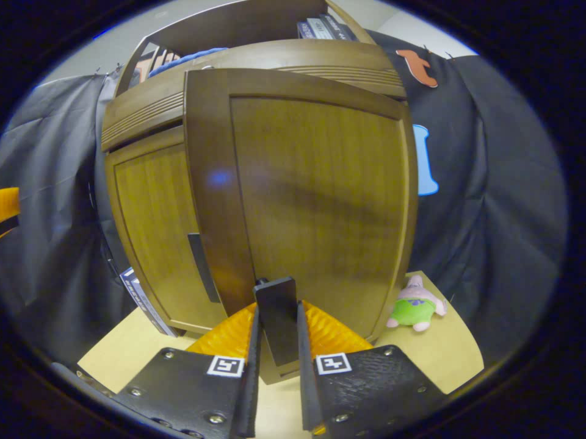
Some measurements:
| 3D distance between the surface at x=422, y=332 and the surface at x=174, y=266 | 68 cm. |
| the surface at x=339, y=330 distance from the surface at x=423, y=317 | 53 cm. |
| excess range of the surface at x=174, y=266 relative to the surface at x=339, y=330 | 21 cm. |
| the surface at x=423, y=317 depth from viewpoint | 40 cm. |
